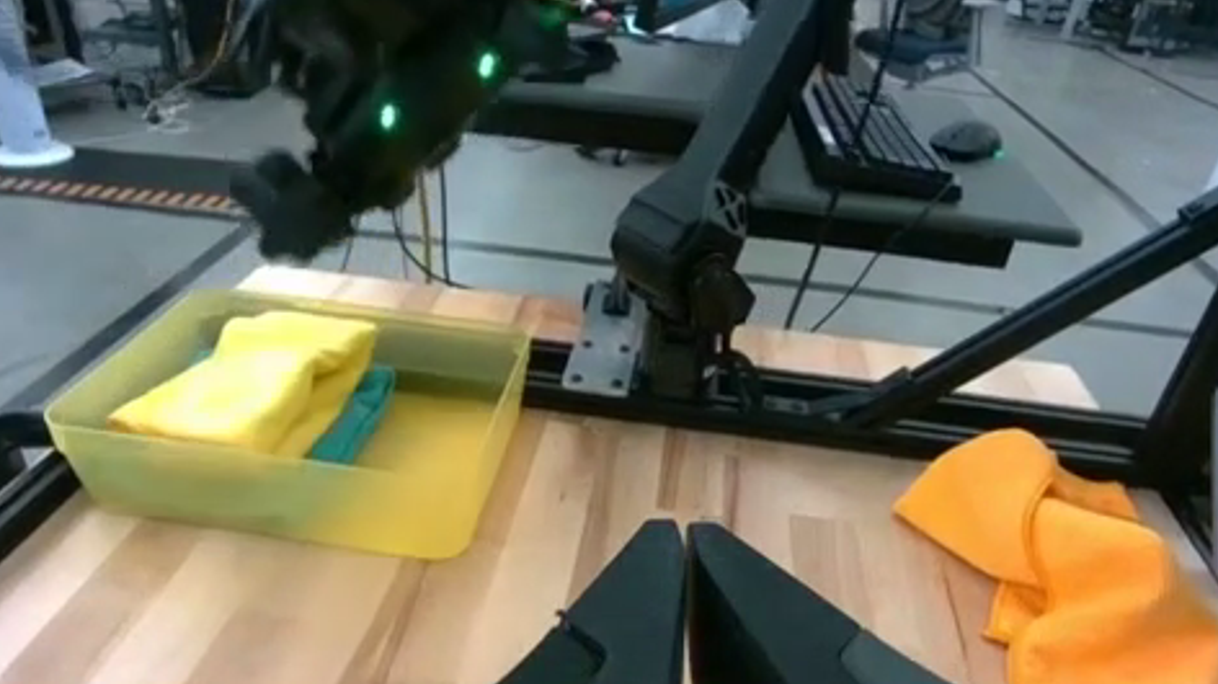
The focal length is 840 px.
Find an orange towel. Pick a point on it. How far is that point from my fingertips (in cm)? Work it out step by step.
Where the fingertips would meet: at (685, 557), depth: about 11.0 cm
Orange towel: at (1108, 631), depth: about 43.4 cm
Ahead = object depth - fingertip depth = 43.4 - 11.0 = 32.4 cm
Right of the fingertips: about 25.2 cm
Down from the fingertips: about 9.6 cm
Total distance = sqrt(ahead^2 + right^2 + down^2) = sqrt(32.4^2 + 25.2^2 + 9.6^2) = 42.2 cm
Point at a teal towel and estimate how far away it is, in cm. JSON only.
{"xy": [339, 437], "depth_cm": 55.8}
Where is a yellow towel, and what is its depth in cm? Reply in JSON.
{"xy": [259, 398], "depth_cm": 52.1}
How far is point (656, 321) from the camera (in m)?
0.604
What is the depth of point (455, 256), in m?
2.838
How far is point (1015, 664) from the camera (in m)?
0.451
